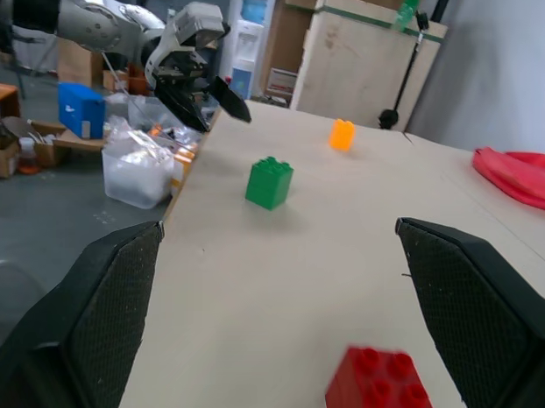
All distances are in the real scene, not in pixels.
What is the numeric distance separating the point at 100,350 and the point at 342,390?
0.429ft

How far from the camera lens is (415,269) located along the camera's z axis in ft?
0.313

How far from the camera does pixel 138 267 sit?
0.083 metres

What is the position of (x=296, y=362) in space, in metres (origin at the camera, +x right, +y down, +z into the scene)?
(0.013, 0.089, 0.192)

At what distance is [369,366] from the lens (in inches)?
5.93

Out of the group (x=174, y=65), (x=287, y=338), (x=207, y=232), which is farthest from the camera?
(x=174, y=65)

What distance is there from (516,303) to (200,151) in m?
0.398

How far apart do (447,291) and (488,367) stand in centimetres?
1.8

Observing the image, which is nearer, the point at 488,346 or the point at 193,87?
the point at 488,346

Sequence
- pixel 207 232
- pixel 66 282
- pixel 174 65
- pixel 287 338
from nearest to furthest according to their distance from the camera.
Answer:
1. pixel 66 282
2. pixel 287 338
3. pixel 207 232
4. pixel 174 65

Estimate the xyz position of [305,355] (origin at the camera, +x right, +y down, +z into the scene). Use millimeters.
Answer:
(19, 87, 197)

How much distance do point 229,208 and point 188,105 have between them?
0.471ft

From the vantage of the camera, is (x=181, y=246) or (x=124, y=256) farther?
(x=181, y=246)

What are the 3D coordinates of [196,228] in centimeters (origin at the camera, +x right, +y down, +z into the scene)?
(-6.3, 2.0, 28.3)

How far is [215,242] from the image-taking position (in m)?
0.273

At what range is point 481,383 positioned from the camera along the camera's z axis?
2.66 inches

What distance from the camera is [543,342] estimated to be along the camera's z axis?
0.056m

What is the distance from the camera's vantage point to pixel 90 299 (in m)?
0.060

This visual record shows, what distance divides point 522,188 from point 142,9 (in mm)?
611

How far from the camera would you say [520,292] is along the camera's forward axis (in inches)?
2.50

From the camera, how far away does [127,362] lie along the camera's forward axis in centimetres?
7.4

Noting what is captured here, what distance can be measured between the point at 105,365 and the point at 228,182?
311 millimetres

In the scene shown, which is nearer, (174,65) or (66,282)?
(66,282)
